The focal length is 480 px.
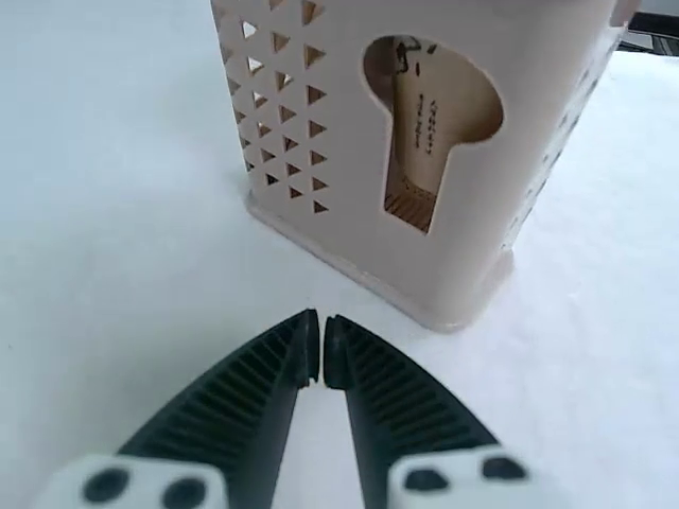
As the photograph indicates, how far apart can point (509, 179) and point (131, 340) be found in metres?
0.18

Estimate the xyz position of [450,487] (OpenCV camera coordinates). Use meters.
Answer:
(0.018, 0.036, 0.073)

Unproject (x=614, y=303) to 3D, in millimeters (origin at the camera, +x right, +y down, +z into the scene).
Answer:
(138, 28, 239)

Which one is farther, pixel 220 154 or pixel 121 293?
pixel 220 154

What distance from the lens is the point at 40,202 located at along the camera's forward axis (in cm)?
28.7

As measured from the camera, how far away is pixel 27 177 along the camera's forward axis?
30.2 cm

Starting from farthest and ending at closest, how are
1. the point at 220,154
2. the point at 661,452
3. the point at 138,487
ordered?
the point at 220,154 > the point at 661,452 > the point at 138,487

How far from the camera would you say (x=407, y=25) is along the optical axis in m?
0.14

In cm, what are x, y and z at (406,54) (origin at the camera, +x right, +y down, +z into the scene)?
(2.3, -6.0, 15.1)

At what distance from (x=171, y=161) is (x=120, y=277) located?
92 millimetres

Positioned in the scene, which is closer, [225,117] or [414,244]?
[414,244]

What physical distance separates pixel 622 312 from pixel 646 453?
6.7cm

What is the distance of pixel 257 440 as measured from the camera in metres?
0.09

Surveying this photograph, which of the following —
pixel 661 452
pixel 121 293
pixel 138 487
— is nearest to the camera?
pixel 138 487

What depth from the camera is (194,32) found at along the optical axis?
41.7 centimetres

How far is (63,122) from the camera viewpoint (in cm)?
34.2

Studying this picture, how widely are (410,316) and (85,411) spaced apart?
0.490ft

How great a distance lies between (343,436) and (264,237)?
0.375ft

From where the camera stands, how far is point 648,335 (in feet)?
0.75

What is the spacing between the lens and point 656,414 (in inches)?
8.07

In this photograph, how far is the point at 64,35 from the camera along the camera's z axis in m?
0.42

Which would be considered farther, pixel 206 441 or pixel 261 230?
pixel 261 230

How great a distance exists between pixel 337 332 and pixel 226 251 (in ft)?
0.49
